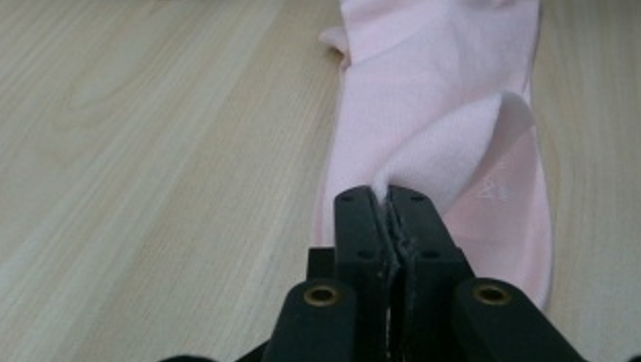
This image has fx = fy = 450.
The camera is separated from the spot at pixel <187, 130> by 195 mm.
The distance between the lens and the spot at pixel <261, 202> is 169 mm.
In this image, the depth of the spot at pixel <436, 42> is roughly 162 mm.
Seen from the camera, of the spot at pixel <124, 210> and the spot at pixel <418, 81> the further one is the spot at pixel <124, 210>.
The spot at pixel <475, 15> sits 171 mm from the camera.
